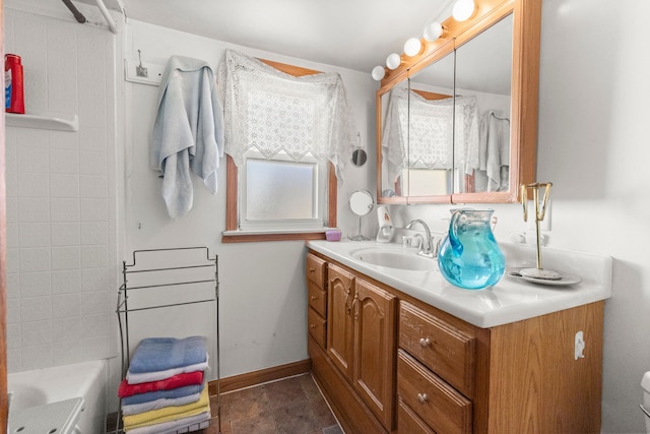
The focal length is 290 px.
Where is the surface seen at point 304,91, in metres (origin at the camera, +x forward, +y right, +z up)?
(1.85, -0.14, 0.81)

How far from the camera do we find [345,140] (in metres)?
1.95

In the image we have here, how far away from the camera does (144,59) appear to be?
1552 millimetres

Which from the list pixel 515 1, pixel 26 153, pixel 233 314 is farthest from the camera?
pixel 233 314

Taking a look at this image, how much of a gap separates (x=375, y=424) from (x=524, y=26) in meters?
1.67

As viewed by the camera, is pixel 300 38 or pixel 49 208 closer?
pixel 49 208

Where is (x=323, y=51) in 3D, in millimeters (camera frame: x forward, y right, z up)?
(1785, -10, 1037)

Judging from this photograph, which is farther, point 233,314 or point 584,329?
point 233,314

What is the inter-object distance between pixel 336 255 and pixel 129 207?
45.3 inches

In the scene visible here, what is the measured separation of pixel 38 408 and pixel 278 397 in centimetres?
110

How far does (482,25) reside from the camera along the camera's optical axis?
1.22 meters

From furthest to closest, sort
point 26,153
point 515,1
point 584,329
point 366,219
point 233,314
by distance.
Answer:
point 366,219, point 233,314, point 26,153, point 515,1, point 584,329

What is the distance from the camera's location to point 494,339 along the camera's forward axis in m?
0.72

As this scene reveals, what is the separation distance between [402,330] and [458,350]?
25 cm

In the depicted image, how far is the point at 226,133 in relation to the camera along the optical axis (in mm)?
1657

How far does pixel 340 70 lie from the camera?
1.99 m

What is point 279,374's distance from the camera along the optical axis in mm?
1892

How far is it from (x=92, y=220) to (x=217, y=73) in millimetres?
1045

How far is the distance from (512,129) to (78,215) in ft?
6.64

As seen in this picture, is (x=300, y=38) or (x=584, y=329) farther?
(x=300, y=38)

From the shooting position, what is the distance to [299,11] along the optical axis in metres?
1.44

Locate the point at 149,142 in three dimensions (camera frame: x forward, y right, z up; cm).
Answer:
(157, -96, 41)

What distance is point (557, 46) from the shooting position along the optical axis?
107cm
